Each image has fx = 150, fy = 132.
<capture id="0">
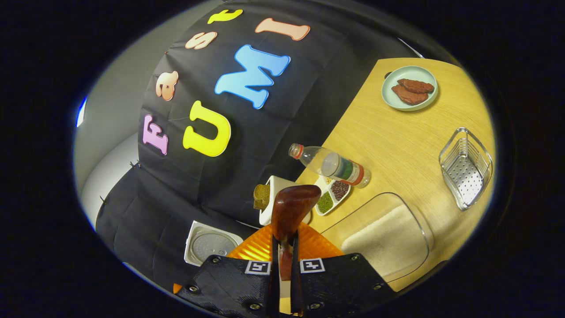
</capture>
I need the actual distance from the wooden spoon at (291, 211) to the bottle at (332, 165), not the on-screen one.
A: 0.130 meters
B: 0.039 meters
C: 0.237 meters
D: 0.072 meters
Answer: C
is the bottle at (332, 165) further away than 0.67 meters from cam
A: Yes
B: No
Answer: B
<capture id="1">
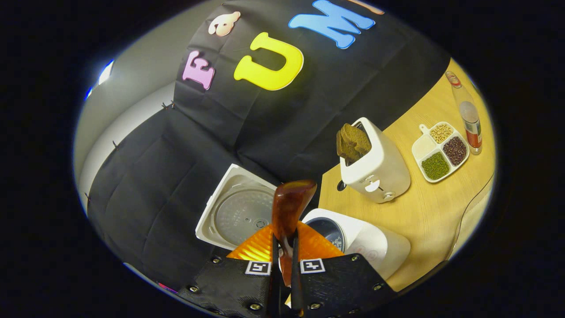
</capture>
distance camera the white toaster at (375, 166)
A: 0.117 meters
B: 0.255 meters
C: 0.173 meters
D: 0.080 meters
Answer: B
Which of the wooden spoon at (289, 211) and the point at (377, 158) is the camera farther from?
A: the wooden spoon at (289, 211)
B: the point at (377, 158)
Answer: B
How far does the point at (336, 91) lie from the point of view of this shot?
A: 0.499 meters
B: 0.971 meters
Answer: A
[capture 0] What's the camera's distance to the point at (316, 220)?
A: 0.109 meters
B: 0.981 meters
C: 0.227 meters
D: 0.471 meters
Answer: D
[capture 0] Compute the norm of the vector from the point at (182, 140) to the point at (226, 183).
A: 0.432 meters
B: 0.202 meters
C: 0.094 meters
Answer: A
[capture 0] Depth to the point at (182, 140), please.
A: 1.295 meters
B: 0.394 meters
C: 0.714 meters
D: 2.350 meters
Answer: C
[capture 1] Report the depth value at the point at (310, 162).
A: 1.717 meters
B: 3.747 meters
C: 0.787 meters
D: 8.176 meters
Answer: C
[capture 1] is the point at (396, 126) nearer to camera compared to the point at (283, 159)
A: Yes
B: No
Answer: A
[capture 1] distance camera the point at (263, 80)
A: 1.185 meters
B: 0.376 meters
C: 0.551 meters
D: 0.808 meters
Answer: C
